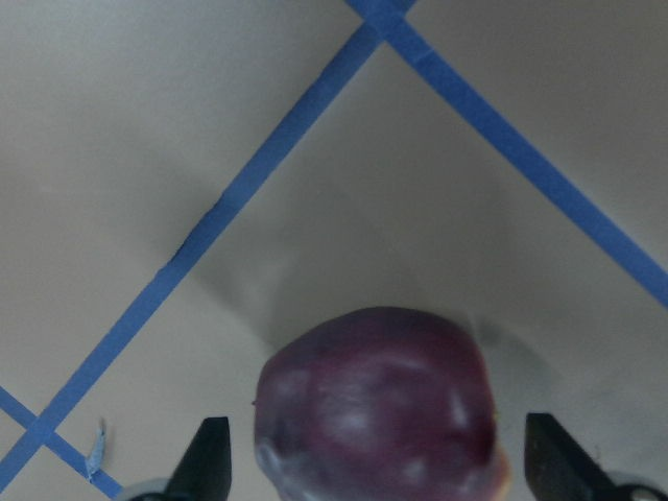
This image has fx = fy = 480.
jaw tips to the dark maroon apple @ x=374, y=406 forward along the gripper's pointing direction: 0.008 meters.
